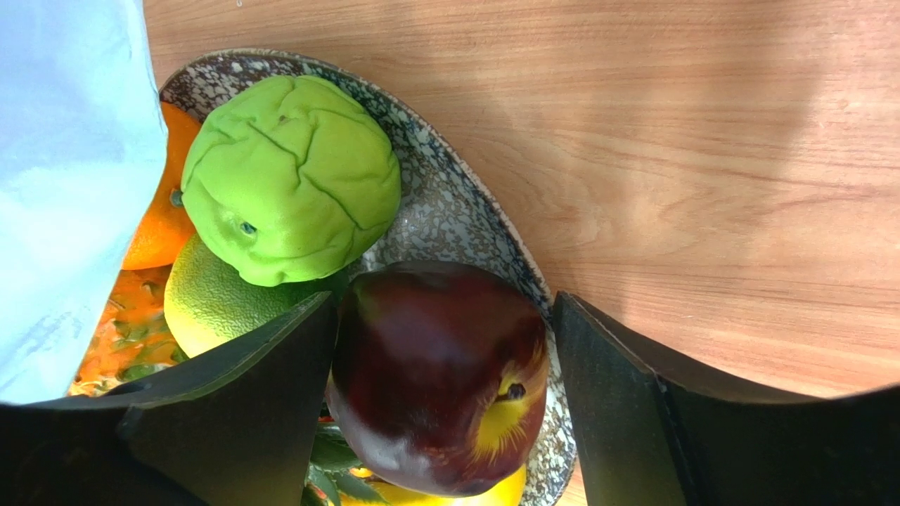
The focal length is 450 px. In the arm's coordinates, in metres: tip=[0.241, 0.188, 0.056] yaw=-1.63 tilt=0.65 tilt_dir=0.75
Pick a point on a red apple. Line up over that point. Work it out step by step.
Red apple: pixel (436, 394)
Spot straight below the gripper: (442, 303)
Error right in the picture: about 0.016 m
Error up in the picture: about -0.005 m
Picture right, in the arm's axes = (cos(yaw), sin(yaw)) = (cos(-1.63), sin(-1.63)) = (-0.059, -0.998)
Picture up, in the arm's axes = (-sin(yaw), cos(yaw)) = (0.998, -0.059)
Move = error right * picture right + error up * picture up = 0.016 * (-0.059, -0.998) + (-0.005) * (0.998, -0.059) = (-0.006, -0.016) m
Target = tip + move = (0.241, 0.188) + (-0.006, -0.016) = (0.235, 0.172) m
Length of the move = sqrt((-0.006)^2 + (-0.016)^2) = 0.017 m
Lined up to begin with (within 0.02 m)? 0.017 < 0.02, so yes
